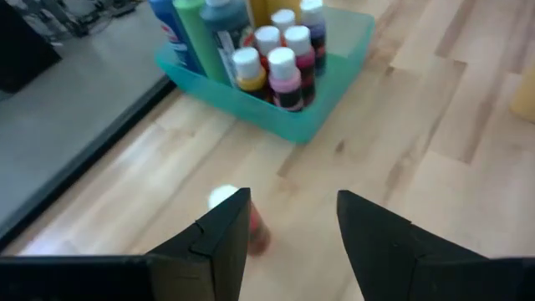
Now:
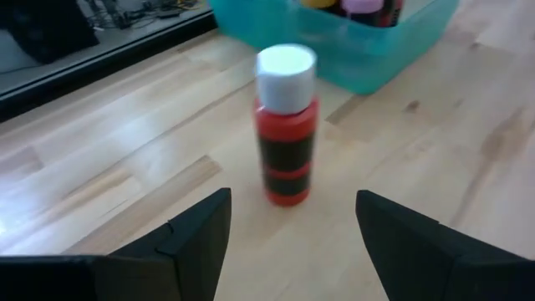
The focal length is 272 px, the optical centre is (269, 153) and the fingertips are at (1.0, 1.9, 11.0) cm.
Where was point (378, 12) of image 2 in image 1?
[298, 87]
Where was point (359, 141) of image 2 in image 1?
[302, 189]
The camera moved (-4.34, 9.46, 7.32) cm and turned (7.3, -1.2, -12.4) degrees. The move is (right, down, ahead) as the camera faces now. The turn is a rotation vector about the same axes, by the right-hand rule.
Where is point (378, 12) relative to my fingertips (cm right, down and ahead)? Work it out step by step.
In image 1: (298, 87)
Lens distortion: small
Corrected for the turn = (298, 87) rotated by (-7.3, 1.2, 12.4) degrees = (313, 131)
Parallax in y = 131 − 12 = 119 px
Pixels from centre = 131 − 153 = -22 px
Depth = (focal length × move down − pixels from centre × move ahead) / parallax = (272 × 9.46 − (-22) × 7.32) / 119 = (2573.12 − (-161.04)) / 119 = 2734.16 / 119 = 23.0 cm
Right of the camera = (x − centre x) × depth / focal length = (378 − 269) × 23.0 / 272 = 9.2 cm
Down from the camera = (y − centre y) × depth / focal length = (12 − 153) × 23.0 / 272 = -11.9 cm
Offset = (right, down, depth) − fingertips = (9.2, -11.9, 23.0) − (1.0, 1.9, 11.0) = (8.2, -13.8, 12.0) cm
If I closed now, would that point be between the fingertips? no
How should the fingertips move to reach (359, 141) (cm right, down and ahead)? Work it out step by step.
In image 1: (302, 189)
Lens distortion: small
Corrected for the turn = (302, 189) rotated by (-7.3, 1.2, 12.4) degrees = (296, 232)
Parallax in y = 232 − 141 = 91 px
Pixels from centre = 232 − 153 = 79 px
Depth = (focal length × move down − pixels from centre × move ahead) / parallax = (272 × 9.46 − 79 × 7.32) / 91 = (2573.12 − 578.28) / 91 = 1994.84 / 91 = 21.9 cm
Right of the camera = (x − centre x) × depth / focal length = (359 − 269) × 21.9 / 272 = 7.2 cm
Down from the camera = (y − centre y) × depth / focal length = (141 − 153) × 21.9 / 272 = -1.0 cm
Offset = (right, down, depth) − fingertips = (7.2, -1.0, 21.9) − (1.0, 1.9, 11.0) = (6.2, -2.9, 10.9) cm
If I closed now, would that point be between the fingertips? no
